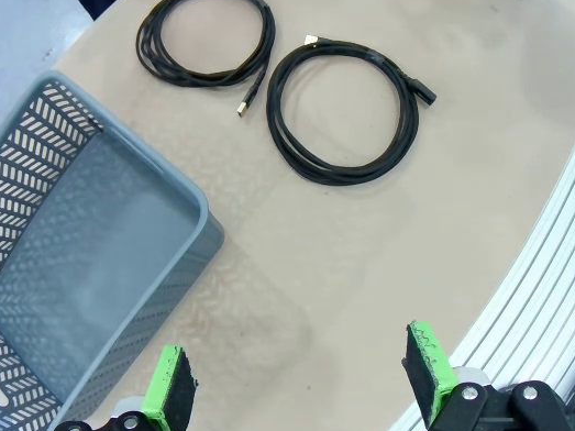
The camera is separated from the surface at (131, 317) by two hundred sixty-six millimetres.
The distance from the camera to the surface at (12, 96) comes out to one thousand three hundred seventy-four millimetres.
Along the camera's viewing axis, the surface at (327, 344) is three hundred eighty-five millimetres out.
The picture puts the surface at (365, 120) at a depth of four hundred twenty millimetres.
The surface at (346, 158) has a depth from the camera of four hundred thirteen millimetres.
As the crow flies, the surface at (346, 158) to the surface at (327, 344) is one hundred ninety-three millimetres.
